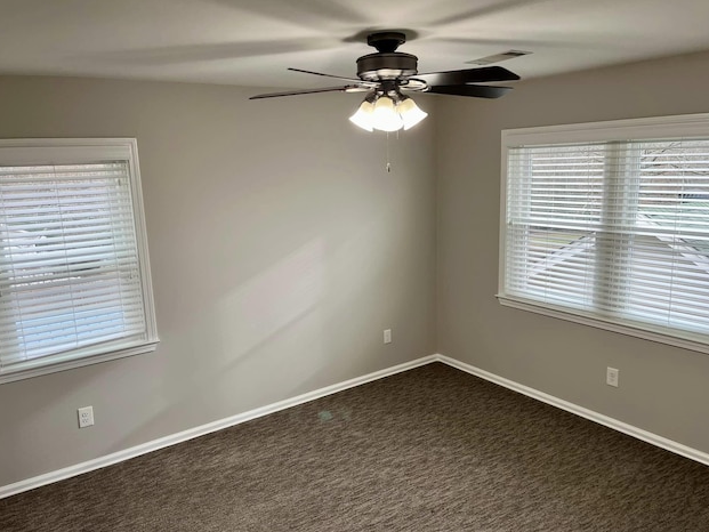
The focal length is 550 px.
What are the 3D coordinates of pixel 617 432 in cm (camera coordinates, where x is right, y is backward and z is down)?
(172, -364, 109)

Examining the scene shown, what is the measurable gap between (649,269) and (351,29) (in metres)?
2.42

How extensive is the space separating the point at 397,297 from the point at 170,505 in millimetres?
2391

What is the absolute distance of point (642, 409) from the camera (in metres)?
3.54

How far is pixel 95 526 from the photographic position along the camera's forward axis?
9.43 ft

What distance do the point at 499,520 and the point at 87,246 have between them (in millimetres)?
2738

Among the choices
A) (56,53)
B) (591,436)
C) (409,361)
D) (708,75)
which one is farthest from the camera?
(409,361)

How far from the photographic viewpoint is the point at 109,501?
3.09m

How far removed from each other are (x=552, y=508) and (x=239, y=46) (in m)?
2.73

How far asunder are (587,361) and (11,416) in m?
3.62

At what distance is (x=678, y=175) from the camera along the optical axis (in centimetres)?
318

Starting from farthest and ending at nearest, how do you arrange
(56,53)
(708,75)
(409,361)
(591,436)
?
(409,361)
(591,436)
(708,75)
(56,53)

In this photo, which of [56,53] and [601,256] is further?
[601,256]

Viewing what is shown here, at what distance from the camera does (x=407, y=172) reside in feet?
14.9

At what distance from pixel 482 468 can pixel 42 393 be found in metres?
2.61

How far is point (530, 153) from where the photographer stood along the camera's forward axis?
397 centimetres

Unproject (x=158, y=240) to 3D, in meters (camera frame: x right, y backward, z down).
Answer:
(-1.23, -3.47, -0.16)

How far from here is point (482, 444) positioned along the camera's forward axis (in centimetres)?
355

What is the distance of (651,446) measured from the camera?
344 centimetres

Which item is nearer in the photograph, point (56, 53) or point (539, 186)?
point (56, 53)

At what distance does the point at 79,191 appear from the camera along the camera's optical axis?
3.18m

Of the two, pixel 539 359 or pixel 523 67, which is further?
pixel 539 359

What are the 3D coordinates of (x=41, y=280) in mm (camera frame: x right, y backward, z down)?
(-1776, -3137, 81)
